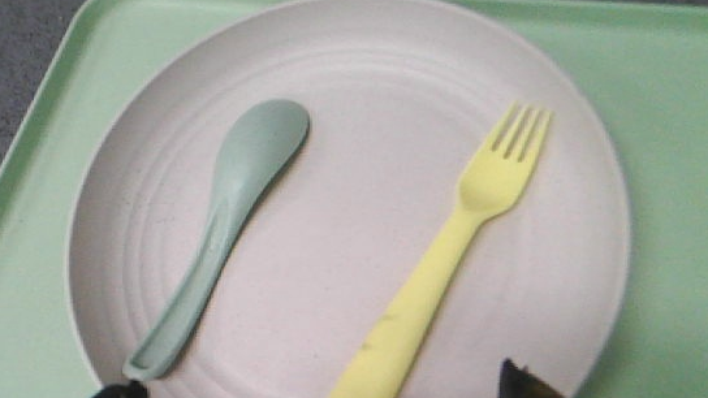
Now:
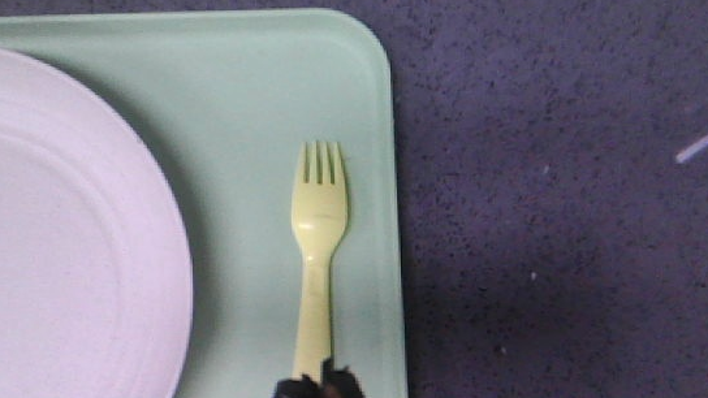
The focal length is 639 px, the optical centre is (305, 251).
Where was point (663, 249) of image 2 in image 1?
out of view
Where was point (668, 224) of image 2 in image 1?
out of view
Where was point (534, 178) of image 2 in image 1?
out of view
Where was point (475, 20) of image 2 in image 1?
out of view
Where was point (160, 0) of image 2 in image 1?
[585, 1]
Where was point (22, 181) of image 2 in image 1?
[421, 138]
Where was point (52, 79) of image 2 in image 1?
[489, 39]
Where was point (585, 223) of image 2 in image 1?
out of view
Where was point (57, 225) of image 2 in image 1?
[447, 183]
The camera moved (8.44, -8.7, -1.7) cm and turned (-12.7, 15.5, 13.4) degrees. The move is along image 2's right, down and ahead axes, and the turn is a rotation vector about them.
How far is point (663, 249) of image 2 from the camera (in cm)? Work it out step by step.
In image 1: out of view, so can't triangulate
Depth by eye ~ 30.0 cm
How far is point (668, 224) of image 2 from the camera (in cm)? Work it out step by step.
In image 1: out of view, so can't triangulate
Depth by eye ~ 30.2 cm
